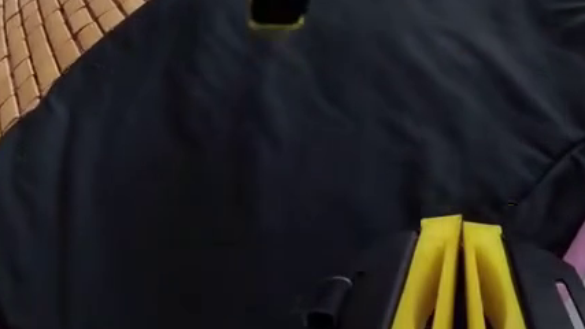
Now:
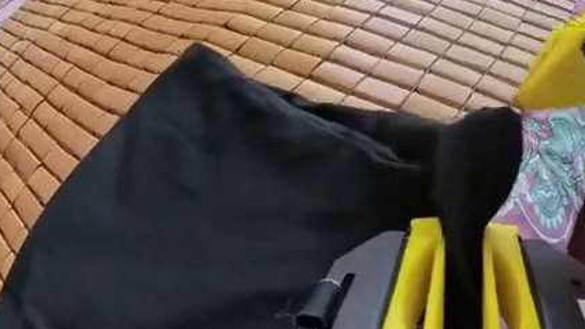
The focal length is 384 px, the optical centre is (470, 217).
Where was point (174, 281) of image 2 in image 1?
[403, 11]
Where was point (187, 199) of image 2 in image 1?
out of view
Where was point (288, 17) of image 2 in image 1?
out of view
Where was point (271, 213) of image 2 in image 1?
out of view
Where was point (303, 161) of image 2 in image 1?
out of view
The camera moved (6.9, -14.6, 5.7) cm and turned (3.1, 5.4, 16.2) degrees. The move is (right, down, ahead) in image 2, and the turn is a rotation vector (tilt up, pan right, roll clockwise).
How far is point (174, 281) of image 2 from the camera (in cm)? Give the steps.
Same point in image 1: (403, 11)
Lens distortion: too large to triangulate
Depth ~ 18.5 cm
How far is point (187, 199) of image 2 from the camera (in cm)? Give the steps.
Same point in image 1: out of view, so can't triangulate
Depth ~ 20.7 cm
